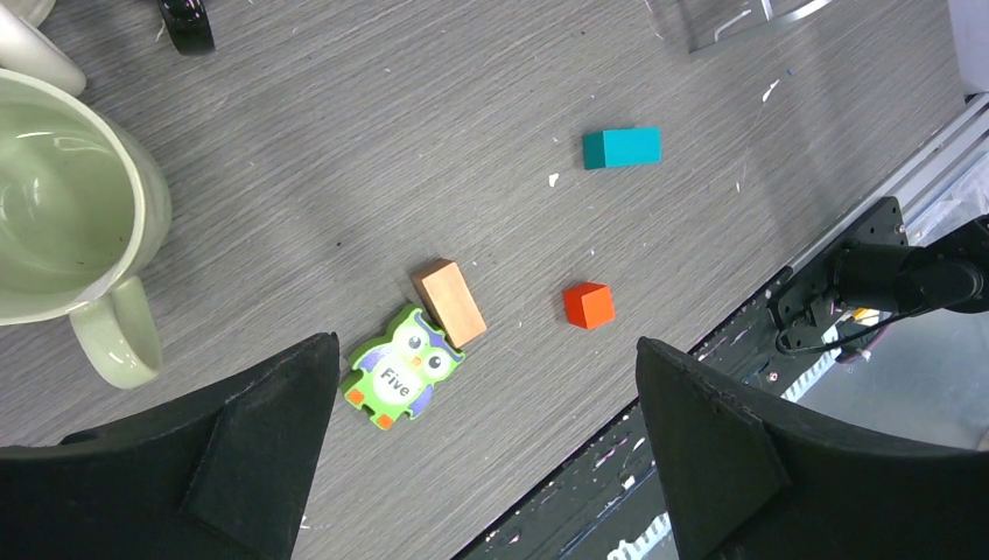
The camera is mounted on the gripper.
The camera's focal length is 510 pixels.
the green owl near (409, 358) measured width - 6.6 cm
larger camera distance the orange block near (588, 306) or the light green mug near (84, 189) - the orange block
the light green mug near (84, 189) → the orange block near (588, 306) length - 29.6 cm
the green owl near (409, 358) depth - 31.0 cm
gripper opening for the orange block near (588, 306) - 3.2 cm
